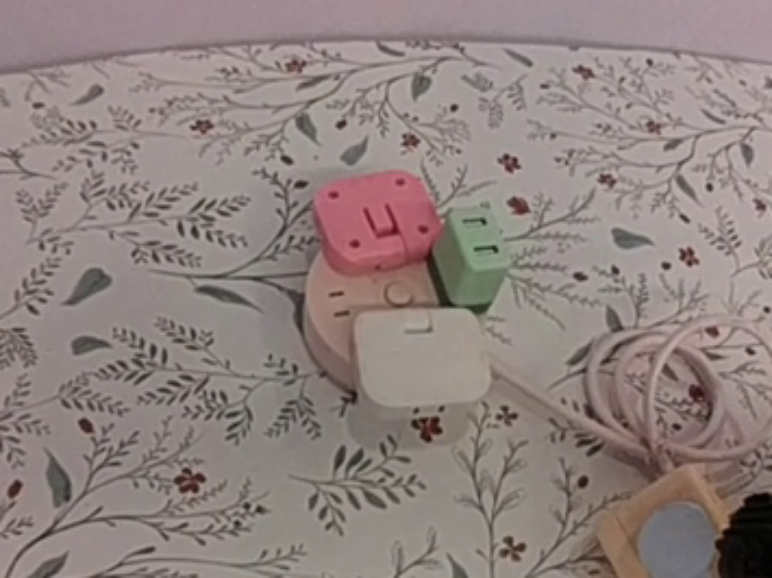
Suppose the green cube @ column 472, row 255 got nudged directly toward the round pink hub. Would it move to the right or left in the image?
Left.
From this camera angle, which side of the green cube @ column 472, row 255 should you avoid searching to find the round pink hub: right or left?
Right.
